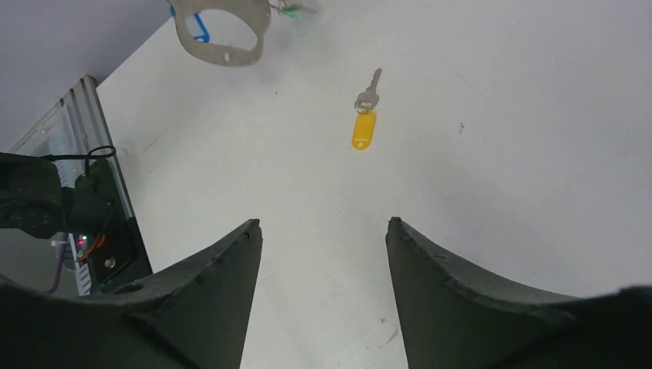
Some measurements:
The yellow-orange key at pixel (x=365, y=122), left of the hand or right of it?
Right.

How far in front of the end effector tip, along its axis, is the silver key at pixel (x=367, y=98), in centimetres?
24.1 cm.

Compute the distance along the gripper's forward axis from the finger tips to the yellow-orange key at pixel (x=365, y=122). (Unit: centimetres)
21.3 cm.

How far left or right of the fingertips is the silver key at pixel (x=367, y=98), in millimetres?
49 mm right.

